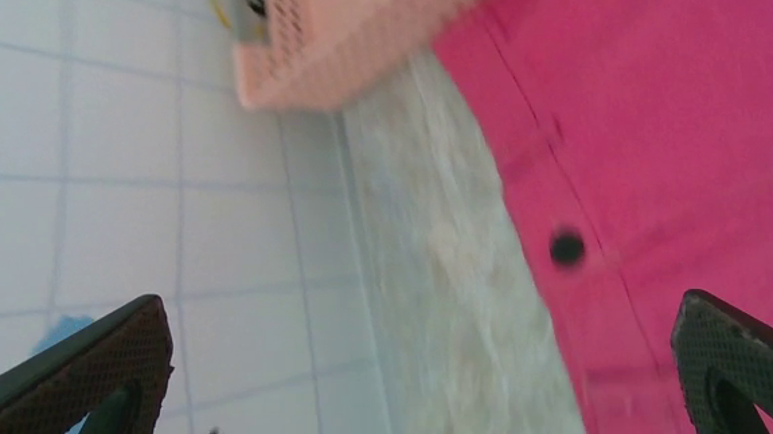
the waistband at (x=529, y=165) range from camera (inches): 12.7
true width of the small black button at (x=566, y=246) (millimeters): 19
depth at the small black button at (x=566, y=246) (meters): 0.294
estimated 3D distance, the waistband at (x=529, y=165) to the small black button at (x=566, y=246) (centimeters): 5.4
